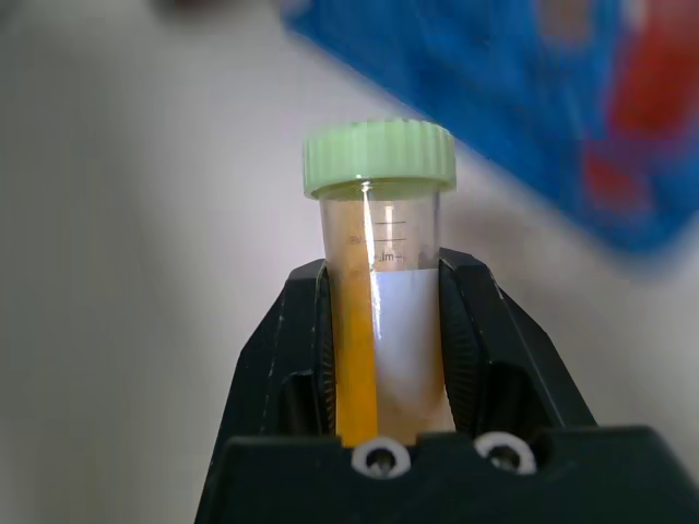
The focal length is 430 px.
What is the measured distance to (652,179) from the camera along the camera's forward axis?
6.05 inches

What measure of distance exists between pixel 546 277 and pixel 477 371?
0.126 metres

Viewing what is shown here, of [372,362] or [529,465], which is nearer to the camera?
[529,465]

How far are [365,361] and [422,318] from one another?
0.046 feet

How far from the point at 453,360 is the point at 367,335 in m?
0.017

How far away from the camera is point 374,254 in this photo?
85 millimetres

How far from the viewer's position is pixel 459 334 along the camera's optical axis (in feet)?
0.251

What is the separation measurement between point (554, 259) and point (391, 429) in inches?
5.01

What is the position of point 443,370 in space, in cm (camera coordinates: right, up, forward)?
(2.1, -2.2, 8.8)

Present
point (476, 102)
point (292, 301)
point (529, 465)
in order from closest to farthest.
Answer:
1. point (529, 465)
2. point (292, 301)
3. point (476, 102)

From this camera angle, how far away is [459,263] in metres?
0.088

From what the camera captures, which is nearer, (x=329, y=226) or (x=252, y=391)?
(x=252, y=391)

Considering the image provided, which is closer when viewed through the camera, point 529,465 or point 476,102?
point 529,465

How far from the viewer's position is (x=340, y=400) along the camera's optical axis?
0.288ft

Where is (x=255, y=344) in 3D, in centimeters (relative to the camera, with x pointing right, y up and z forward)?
(-1.4, -1.4, 7.0)

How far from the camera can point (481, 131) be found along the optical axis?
0.183m

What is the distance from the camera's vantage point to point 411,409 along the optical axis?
8.4 centimetres

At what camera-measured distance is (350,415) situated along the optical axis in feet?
0.283

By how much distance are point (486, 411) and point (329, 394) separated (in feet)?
0.083

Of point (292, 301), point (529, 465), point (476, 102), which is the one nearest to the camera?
point (529, 465)

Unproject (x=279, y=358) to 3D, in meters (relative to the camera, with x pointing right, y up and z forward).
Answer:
(-0.010, -0.015, 0.067)

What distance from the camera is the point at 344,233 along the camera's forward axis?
0.088 m
